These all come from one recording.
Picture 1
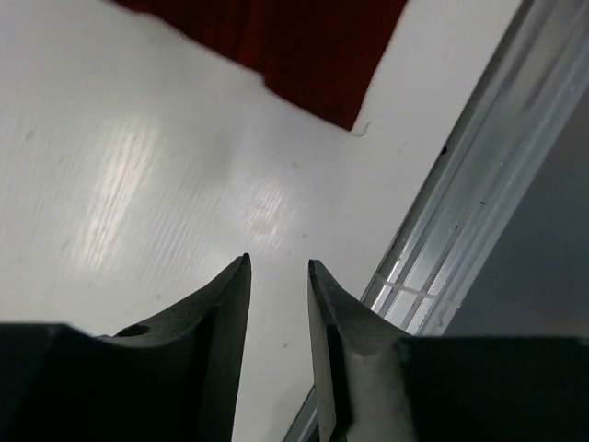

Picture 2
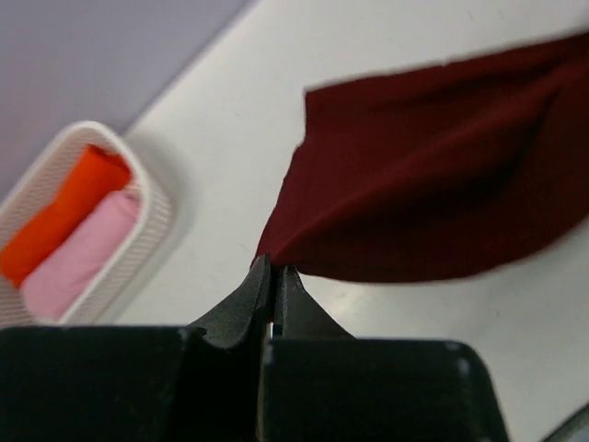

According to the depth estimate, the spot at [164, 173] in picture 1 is 25.7 cm from the camera.
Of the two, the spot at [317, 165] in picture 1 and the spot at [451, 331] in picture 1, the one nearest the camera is the spot at [317, 165] in picture 1.
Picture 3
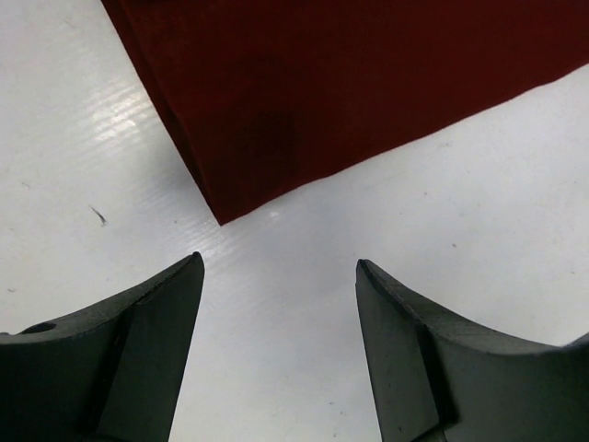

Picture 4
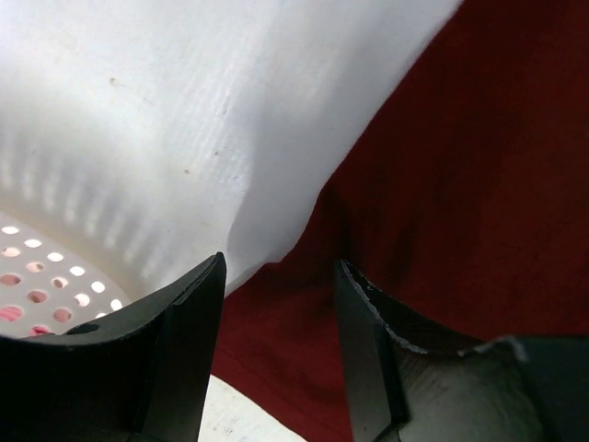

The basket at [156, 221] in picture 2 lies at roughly 51.8 cm from the camera.
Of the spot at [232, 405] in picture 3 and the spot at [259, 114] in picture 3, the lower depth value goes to the spot at [259, 114] in picture 3.
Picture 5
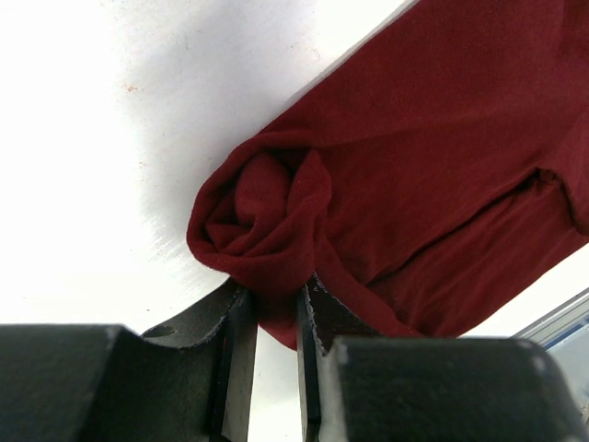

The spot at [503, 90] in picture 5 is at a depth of 14.6 cm.
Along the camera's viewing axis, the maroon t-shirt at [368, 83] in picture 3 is 21.3 cm out.
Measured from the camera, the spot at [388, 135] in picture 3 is 22.6 cm away.
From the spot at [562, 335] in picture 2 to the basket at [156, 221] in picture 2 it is 51.5 cm.
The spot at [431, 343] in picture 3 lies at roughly 7.0 cm from the camera.
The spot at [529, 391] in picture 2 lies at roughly 37.3 cm from the camera.
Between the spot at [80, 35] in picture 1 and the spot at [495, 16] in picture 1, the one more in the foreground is the spot at [80, 35] in picture 1.
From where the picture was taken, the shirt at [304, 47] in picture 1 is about 25.1 cm away.
